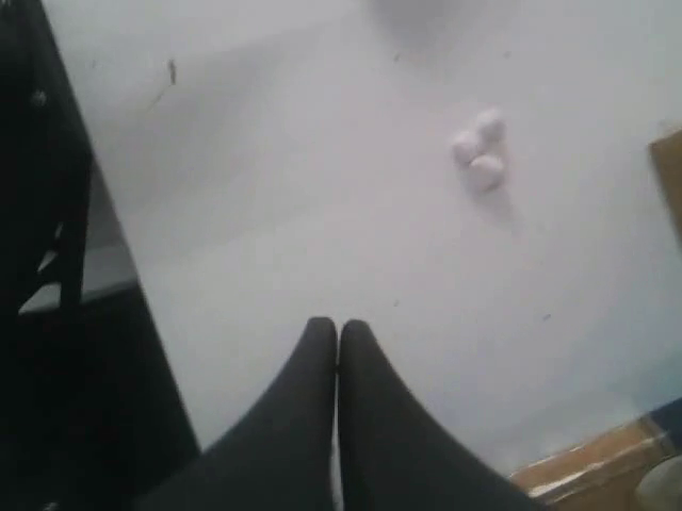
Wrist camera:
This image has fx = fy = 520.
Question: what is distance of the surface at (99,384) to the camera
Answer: around 0.361 metres

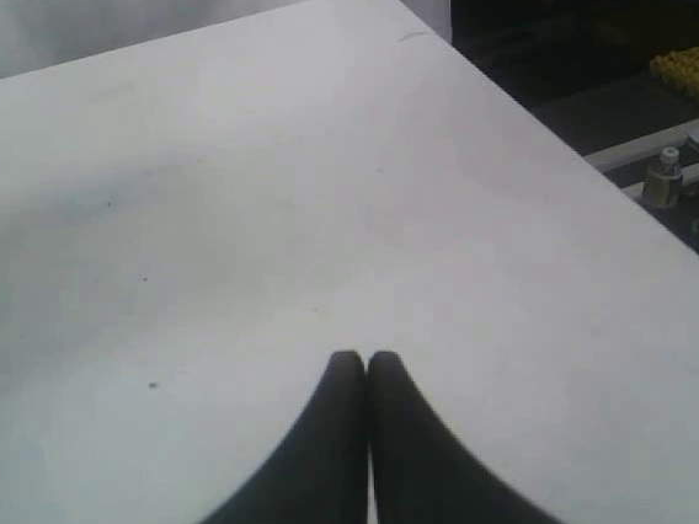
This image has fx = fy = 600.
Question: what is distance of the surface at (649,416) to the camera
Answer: around 0.262 metres

